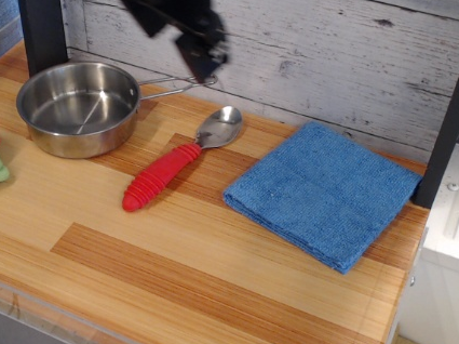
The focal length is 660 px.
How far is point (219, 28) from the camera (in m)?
0.38
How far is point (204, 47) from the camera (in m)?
0.37
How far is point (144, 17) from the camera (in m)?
0.43
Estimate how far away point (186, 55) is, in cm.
38.2
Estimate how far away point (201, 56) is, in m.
0.39
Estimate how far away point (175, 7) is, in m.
0.36
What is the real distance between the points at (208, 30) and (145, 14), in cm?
8.4
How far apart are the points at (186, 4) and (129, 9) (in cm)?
6.8
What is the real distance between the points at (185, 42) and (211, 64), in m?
0.04
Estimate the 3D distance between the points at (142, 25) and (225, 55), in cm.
6.3
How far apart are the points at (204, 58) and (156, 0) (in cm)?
5.2
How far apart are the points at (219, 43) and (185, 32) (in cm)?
2.1
